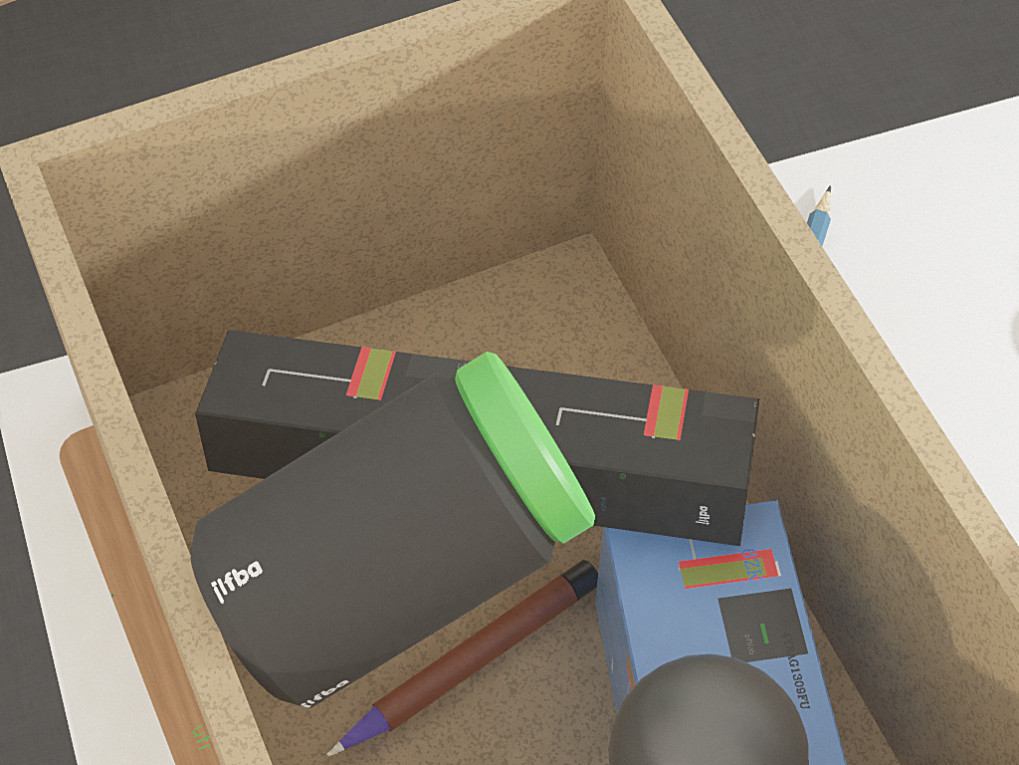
Give me the depth of the jar at pixel [387, 532]. I need it in meters.
0.572
The jar at pixel [387, 532] from the surface at [963, 138], distance, in meters?
0.460
The surface at [531, 581] vs the surface at [241, 55]: is the first one farther from the camera? Reply YES or NO.
NO.
Depth estimate for the surface at [454, 635], please. I need it in meters.
0.765
Which is closer to the camera if you compare the surface at [963, 138] and the marker at pixel [473, 654]?
marker at pixel [473, 654]
